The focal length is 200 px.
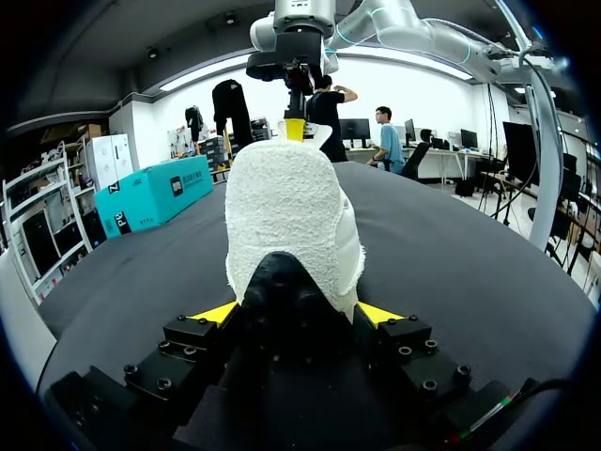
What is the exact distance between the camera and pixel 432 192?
1.231ft

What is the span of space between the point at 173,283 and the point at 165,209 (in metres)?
0.343

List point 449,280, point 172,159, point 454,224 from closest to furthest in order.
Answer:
point 449,280, point 454,224, point 172,159

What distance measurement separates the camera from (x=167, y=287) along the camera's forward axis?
18.5 centimetres

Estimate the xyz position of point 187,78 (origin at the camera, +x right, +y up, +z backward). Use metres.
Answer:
(-1.824, 2.488, -2.136)

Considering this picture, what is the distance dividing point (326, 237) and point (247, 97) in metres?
3.493

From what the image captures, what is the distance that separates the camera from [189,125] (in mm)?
2148

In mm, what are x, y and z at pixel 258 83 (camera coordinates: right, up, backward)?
(-660, 2426, -2565)

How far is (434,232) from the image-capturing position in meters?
0.217

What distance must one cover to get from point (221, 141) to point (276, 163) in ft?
9.773

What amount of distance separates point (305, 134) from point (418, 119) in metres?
3.850

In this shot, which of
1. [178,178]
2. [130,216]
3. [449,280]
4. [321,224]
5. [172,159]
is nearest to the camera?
[321,224]

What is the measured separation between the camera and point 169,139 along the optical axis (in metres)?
2.867

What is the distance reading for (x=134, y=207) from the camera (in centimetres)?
39.2

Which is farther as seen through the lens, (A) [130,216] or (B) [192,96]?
(B) [192,96]

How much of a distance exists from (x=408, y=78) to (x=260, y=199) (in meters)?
4.189

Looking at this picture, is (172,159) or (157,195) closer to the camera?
(157,195)

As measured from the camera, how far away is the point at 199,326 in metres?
0.064

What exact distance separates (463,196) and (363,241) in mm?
3619

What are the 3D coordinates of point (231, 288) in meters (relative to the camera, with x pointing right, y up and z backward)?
(-0.065, -0.056, -0.178)

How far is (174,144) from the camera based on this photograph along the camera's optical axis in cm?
290.9

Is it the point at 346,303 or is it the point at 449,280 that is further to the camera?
the point at 449,280

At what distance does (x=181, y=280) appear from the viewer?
0.646 ft
